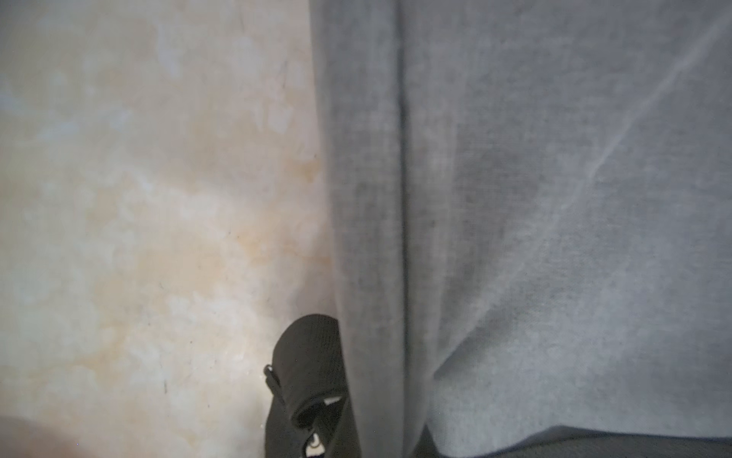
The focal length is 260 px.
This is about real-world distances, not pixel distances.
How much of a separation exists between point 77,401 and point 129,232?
10.9 cm

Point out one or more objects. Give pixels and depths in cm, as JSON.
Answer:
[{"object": "beige mat", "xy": [139, 197], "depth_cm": 15.1}]

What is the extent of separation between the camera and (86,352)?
0.158 meters

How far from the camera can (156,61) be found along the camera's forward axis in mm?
143

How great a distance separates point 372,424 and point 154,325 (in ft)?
0.529

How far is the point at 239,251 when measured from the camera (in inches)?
6.37

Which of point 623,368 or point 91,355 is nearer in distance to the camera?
point 623,368

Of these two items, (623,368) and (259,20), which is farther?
(259,20)

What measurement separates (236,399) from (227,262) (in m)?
0.090

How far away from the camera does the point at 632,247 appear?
0.089 meters

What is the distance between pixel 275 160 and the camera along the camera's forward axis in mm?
157

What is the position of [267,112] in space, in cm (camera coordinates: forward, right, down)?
(15.3, -6.0, -6.7)

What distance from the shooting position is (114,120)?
0.144 m

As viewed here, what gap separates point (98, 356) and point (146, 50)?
0.174 meters

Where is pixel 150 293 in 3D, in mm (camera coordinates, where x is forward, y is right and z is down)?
(159, -136, 35)

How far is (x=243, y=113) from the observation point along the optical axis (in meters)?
0.151

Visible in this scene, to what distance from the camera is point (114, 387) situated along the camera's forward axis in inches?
6.43
